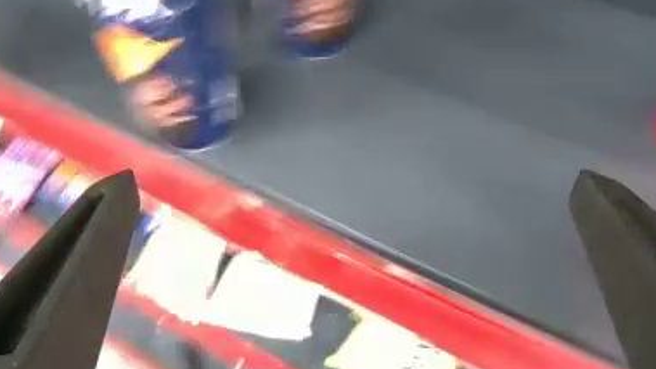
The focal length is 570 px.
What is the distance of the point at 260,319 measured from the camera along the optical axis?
2.403 feet

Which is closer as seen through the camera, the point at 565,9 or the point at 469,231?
the point at 469,231

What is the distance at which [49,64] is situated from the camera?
446 mm

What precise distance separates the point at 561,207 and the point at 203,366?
0.910 meters

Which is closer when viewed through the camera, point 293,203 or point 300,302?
point 293,203

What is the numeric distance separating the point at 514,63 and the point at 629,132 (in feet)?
0.312

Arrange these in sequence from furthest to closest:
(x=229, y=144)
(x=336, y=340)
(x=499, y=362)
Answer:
(x=336, y=340) → (x=229, y=144) → (x=499, y=362)

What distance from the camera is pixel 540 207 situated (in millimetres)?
366

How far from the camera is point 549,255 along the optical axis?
34.5 centimetres

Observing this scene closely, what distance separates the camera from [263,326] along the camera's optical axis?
0.730 meters

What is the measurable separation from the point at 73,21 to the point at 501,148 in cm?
35.8

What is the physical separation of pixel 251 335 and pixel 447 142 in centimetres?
44.3

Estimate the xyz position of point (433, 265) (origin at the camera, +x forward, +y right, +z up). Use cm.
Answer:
(34.1, 6.2, -4.9)

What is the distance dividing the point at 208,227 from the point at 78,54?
0.617 ft

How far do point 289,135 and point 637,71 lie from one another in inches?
10.34

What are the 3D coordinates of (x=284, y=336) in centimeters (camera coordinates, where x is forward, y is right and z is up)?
(72.7, -5.6, -19.7)

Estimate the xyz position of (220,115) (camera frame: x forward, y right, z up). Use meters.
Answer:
(0.372, -0.070, 0.044)

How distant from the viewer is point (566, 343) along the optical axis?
0.314 metres

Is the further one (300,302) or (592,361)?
(300,302)

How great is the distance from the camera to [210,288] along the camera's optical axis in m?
0.763

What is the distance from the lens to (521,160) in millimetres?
388

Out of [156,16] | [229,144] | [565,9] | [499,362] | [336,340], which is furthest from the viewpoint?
[336,340]

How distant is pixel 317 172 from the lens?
382 millimetres
